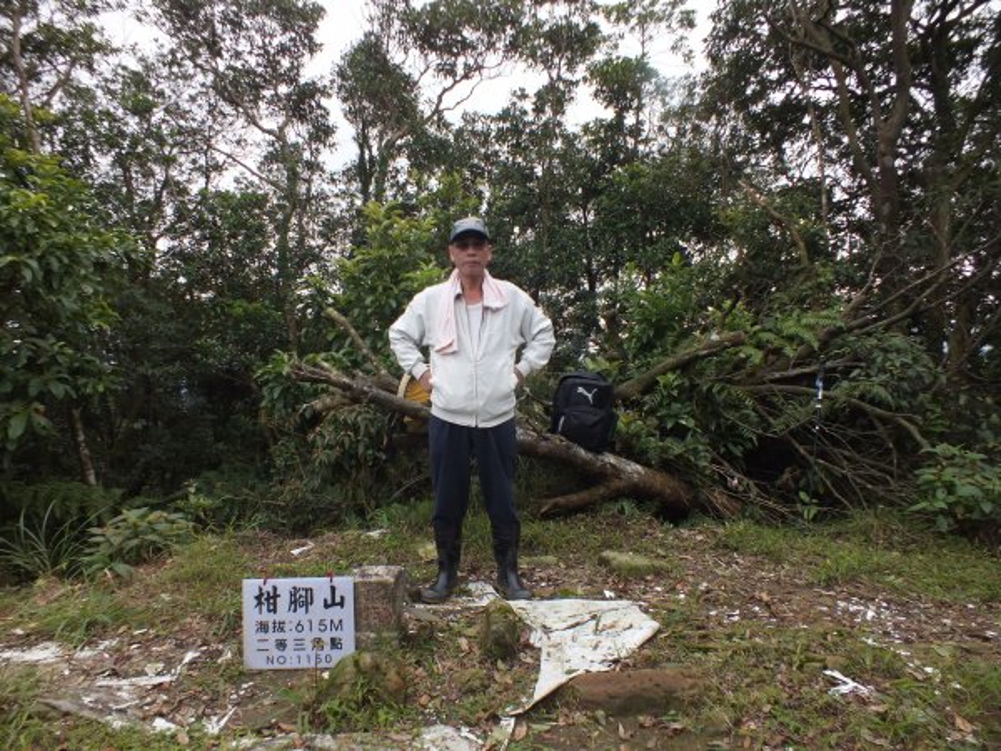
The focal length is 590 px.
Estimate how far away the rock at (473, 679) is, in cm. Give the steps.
Opposite edges: (455, 684), (487, 674)
True size ≈ 12.7 cm
Apparent size = √((487 − 455)² + (684 − 674)²) = 34 px
Distance = focal length × true size / apparent size = 590 × 12.7 / 34 = 220.4 cm
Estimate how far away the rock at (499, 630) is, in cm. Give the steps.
Opposite edges: (498, 599), (498, 660)
True size ≈ 24.5 cm
Apparent size = 660 − 599 = 61 px
Distance = focal length × true size / apparent size = 590 × 24.5 / 61 = 237.0 cm
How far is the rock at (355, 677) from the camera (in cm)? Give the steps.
Opposite edges: (317, 689), (407, 689)
True size ≈ 32.1 cm
Apparent size = 407 − 317 = 90 px
Distance = focal length × true size / apparent size = 590 × 32.1 / 90 = 210.4 cm
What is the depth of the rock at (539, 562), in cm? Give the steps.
Opposite edges: (520, 563), (559, 560)
True size ≈ 23.1 cm
Apparent size = √((559 − 520)² + (563 − 560)²) = 39 px
Distance = focal length × true size / apparent size = 590 × 23.1 / 39 = 349.5 cm
